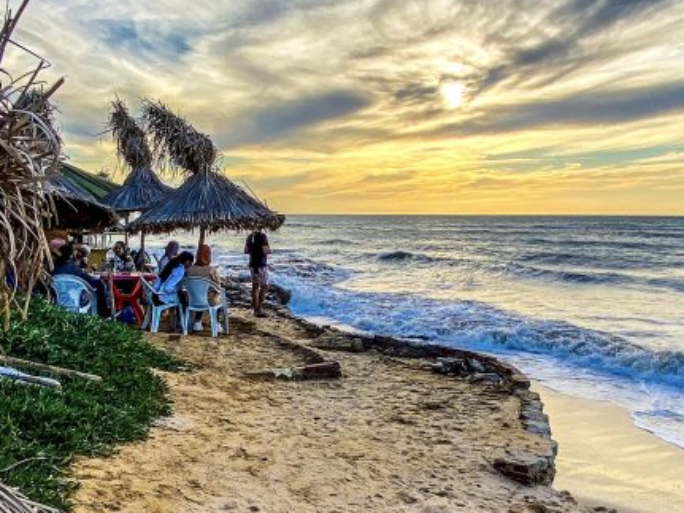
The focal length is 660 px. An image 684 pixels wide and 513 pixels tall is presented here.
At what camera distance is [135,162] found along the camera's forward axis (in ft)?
54.5

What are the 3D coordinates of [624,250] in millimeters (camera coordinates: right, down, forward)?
(16086, 24, 39925)

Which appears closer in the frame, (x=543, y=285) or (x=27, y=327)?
(x=27, y=327)

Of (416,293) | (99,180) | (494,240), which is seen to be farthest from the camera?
(494,240)

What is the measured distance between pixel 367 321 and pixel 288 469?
1112cm

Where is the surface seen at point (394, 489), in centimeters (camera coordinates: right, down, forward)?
(38, 180, 486)

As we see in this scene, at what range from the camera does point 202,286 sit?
10.6m

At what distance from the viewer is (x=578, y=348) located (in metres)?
12.5

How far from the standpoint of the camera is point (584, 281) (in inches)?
997

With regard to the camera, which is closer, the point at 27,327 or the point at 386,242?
the point at 27,327

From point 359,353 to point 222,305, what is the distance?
8.04 feet

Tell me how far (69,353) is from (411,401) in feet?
12.7

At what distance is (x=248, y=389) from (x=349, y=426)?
1.63 metres

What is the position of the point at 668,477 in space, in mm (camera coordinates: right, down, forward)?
(3132, 2184, 6442)

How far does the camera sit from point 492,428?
21.7 feet

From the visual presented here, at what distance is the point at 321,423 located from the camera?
654 centimetres

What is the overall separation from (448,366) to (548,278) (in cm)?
1817

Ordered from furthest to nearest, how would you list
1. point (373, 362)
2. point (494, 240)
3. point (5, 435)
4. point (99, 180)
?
point (494, 240) > point (99, 180) > point (373, 362) > point (5, 435)

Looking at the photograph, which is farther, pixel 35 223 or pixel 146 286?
pixel 146 286

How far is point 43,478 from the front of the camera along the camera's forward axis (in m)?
3.83

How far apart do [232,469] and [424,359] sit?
18.3 ft

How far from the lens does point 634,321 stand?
16.0 m

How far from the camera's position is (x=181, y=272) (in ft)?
35.1
